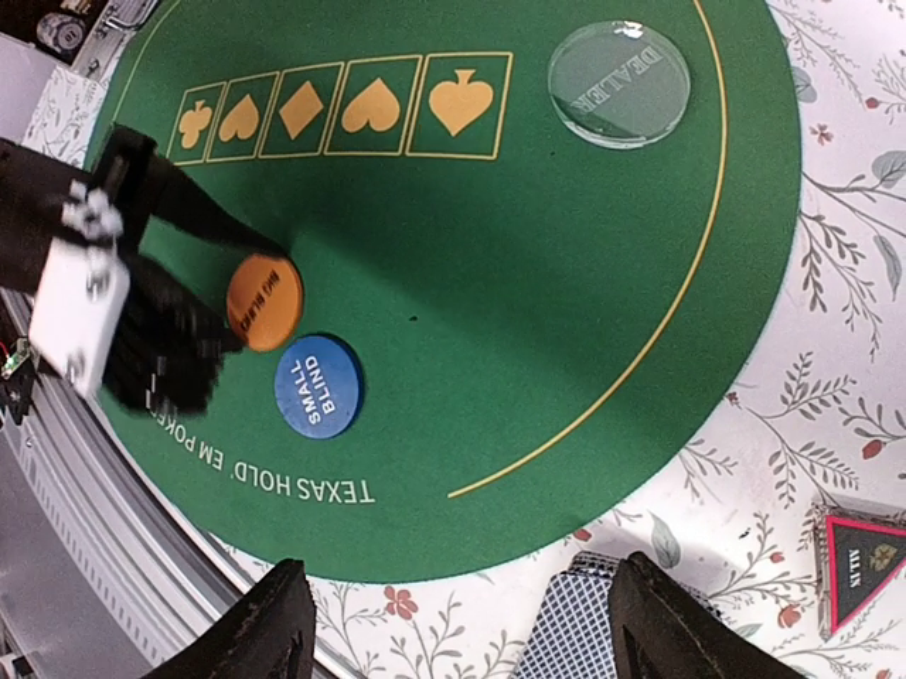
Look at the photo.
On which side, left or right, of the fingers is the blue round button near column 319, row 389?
Hmm, left.
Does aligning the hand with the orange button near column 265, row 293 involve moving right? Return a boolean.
false
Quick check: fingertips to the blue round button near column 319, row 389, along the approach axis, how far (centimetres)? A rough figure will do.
I'd say 12 centimetres.
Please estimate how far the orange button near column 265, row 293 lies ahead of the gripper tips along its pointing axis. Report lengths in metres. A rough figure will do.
0.15 metres ahead.
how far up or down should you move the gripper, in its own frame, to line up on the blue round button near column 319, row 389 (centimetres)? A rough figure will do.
It's 3 centimetres down.
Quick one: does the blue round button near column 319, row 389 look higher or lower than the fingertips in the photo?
In the photo, the blue round button near column 319, row 389 appears higher than the fingertips.
